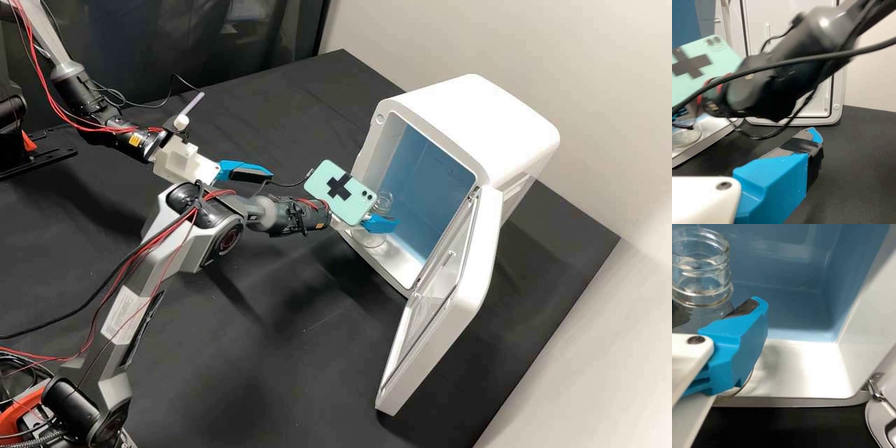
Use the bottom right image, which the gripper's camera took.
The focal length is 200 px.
Could you tell me how far apart the door hinge seen at 875,388 and the point at 758,402 really are in centimeters? Roughly is fine.
=> About 13 cm apart.
For this image, determine the depth of the door hinge seen at 875,388. Answer in centimeters. Roughly is fine.
=> The depth is 20 cm.
Which lies at the greater depth: the point at 750,265 or the point at 855,408?
=> I'd go with the point at 750,265.
Checking: how far is the point at 758,402 from my camera right now in centimeters? Roughly is fine.
=> Approximately 23 cm.
Which of the point at 779,369 or the point at 828,312 is the shorter distance from the camera?
=> It looks like the point at 779,369 is nearer.
